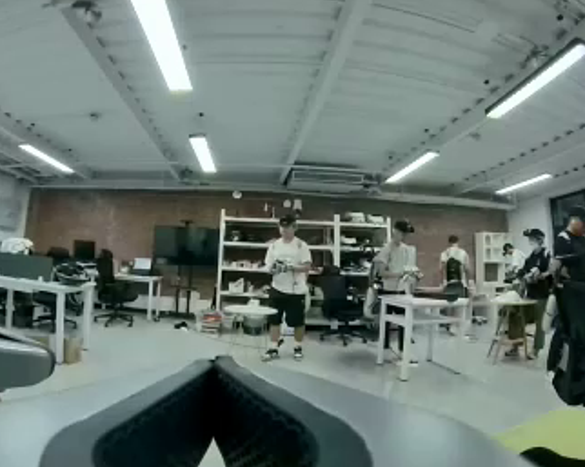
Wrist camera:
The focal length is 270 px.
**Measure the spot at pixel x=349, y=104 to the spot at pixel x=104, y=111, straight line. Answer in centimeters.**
297.9 centimeters

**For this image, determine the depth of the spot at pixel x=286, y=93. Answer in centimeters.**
283.4 centimeters

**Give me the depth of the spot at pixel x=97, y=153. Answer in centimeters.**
373.7 centimeters

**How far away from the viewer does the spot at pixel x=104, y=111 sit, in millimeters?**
2662 millimeters

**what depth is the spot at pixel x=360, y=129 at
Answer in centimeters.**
371.5 centimeters

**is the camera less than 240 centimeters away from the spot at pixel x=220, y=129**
no

